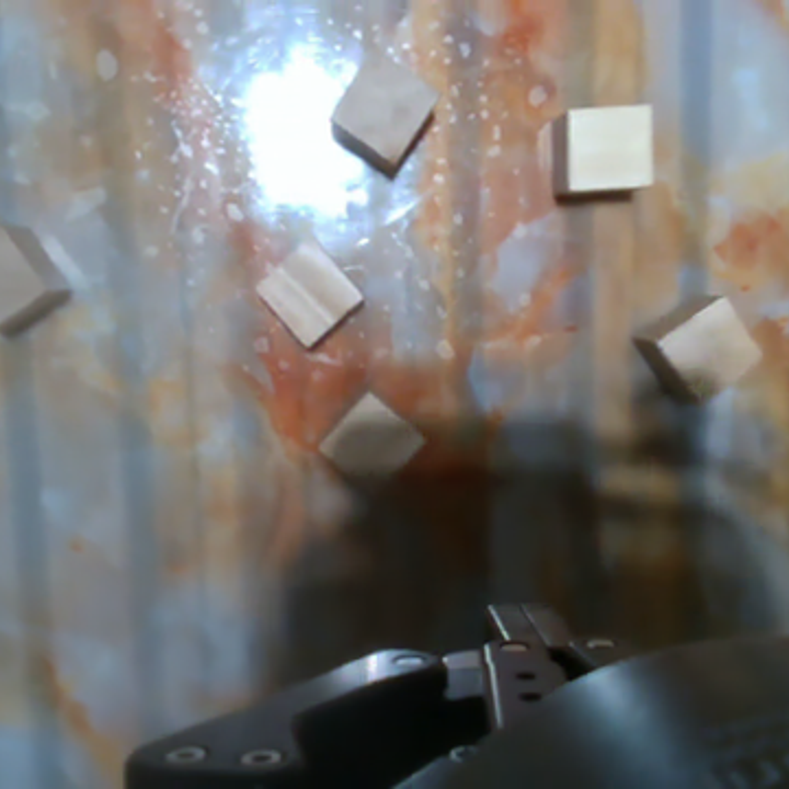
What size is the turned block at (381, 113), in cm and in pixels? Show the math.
True size ≈ 3.5 cm
Edge pixels: (357, 154), (409, 70)
Size in the image = sqrt((409 - 357)^2 + (154 - 70)^2) = 99 px
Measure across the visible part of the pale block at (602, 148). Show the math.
True size ≈ 3.0 cm
Edge pixels: (602, 108), (602, 191)
Size in the image = 191 - 108 = 83 px
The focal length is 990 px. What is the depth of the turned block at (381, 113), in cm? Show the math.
Distance = focal length * true size / size in the image = 990 * 3.5 / 99 = 35.0 cm
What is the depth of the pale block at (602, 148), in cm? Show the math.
Distance = focal length * true size / size in the image = 990 * 3.0 / 83 = 35.8 cm
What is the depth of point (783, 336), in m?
0.401
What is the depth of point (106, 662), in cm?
41.5
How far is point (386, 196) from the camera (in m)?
0.391
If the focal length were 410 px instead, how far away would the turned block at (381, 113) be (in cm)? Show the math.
Distance = focal length * true size / size in the image = 410 * 3.5 / 99 = 14.5 cm
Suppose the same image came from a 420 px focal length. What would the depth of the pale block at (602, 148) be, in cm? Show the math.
Distance = focal length * true size / size in the image = 420 * 3.0 / 83 = 15.2 cm
